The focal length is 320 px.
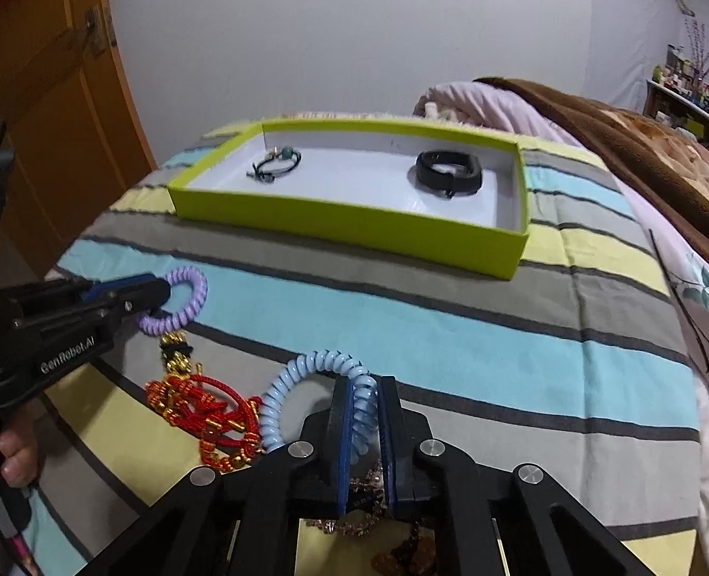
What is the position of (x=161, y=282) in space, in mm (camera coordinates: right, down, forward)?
(-126, -5, 181)

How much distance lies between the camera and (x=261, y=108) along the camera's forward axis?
1.11 m

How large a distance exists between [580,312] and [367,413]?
135mm

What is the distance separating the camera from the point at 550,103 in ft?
1.50

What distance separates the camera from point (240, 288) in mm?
190

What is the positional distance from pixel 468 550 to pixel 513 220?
0.700ft

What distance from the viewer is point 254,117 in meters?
1.12

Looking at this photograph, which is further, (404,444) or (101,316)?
(101,316)

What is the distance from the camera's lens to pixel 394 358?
0.15 m

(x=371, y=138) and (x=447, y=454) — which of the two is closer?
(x=447, y=454)

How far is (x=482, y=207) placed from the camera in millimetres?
224

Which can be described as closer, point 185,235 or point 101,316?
point 101,316

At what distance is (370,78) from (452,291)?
1257 millimetres

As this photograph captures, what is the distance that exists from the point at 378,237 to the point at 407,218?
0.081 ft

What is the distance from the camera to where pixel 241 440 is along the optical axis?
0.12 meters

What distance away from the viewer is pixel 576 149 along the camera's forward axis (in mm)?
308

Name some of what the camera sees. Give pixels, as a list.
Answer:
- wooden door (54, 115)
- light blue spiral hair tie (305, 369)

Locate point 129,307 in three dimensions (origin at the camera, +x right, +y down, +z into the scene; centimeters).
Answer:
(-13.3, 1.0, 15.3)
